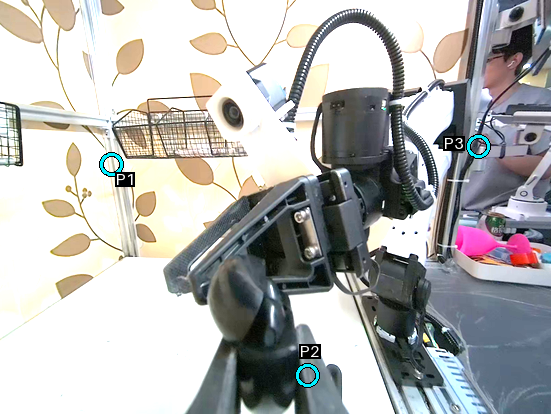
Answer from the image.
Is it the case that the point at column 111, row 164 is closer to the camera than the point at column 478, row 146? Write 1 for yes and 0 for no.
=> 0
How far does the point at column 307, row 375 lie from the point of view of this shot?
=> about 0.068 metres
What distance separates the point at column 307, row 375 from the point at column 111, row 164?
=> about 0.866 metres
